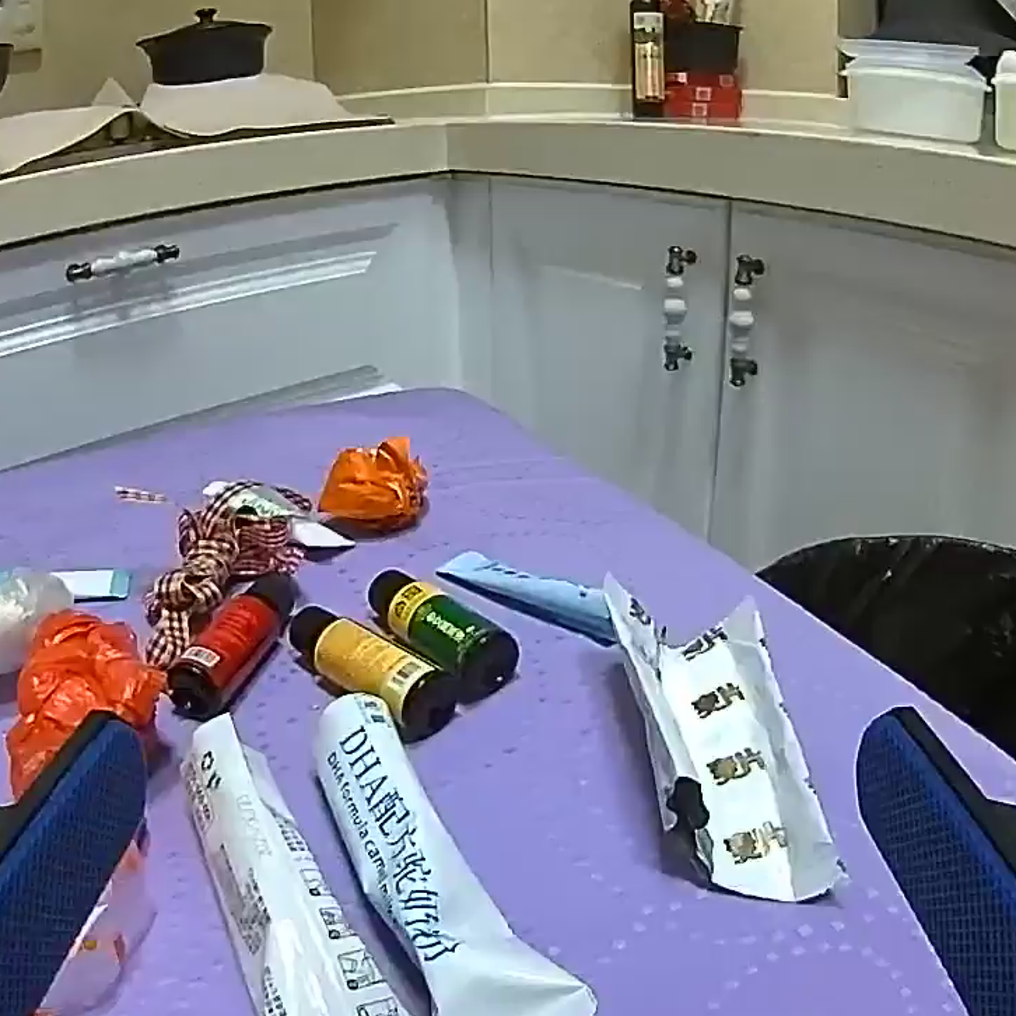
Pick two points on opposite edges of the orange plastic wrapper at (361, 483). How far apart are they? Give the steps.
Real span ≈ 4.9 cm
Opposite edges: (325, 483), (427, 483)
Span in pixels = 427 − 325 = 102 px
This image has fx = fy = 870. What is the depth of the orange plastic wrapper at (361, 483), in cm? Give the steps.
Depth = focal length × real span / span in pixels = 870 × 4.9 / 102 = 41.8 cm
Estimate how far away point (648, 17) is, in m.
1.085
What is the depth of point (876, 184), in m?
0.589
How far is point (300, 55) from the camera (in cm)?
139.4
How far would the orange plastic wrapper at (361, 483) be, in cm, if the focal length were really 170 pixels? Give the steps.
Depth = focal length × real span / span in pixels = 170 × 4.9 / 102 = 8.2 cm
